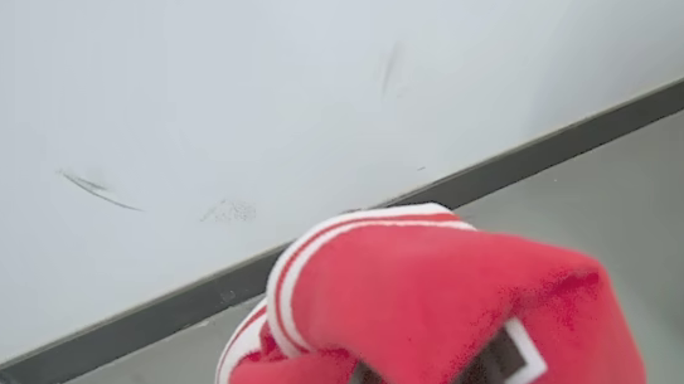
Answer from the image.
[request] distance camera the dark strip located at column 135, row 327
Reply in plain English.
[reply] In camera coordinates, the dark strip located at column 135, row 327 has a depth of 0.616 m.
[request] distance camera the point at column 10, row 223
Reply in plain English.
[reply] In camera coordinates, the point at column 10, row 223 has a depth of 0.521 m.
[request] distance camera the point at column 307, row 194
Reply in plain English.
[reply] In camera coordinates, the point at column 307, row 194 has a depth of 0.615 m.
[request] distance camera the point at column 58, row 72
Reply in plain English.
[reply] In camera coordinates, the point at column 58, row 72 has a depth of 0.472 m.
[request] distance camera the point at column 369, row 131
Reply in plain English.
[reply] In camera coordinates, the point at column 369, row 131 has a depth of 0.600 m.
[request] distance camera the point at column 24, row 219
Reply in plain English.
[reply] In camera coordinates, the point at column 24, row 219 has a depth of 0.524 m.
